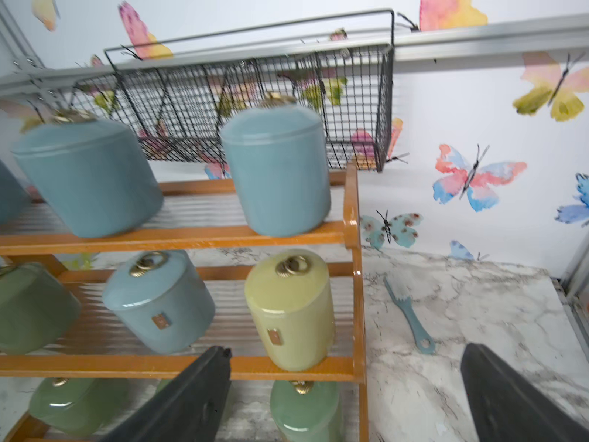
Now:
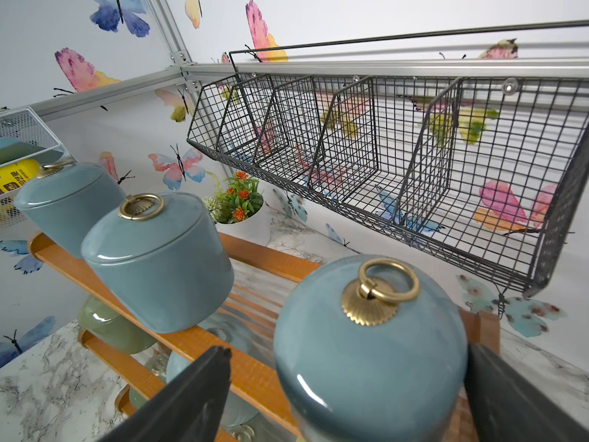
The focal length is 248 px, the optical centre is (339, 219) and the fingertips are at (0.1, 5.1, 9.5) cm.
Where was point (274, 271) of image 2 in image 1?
[199, 191]
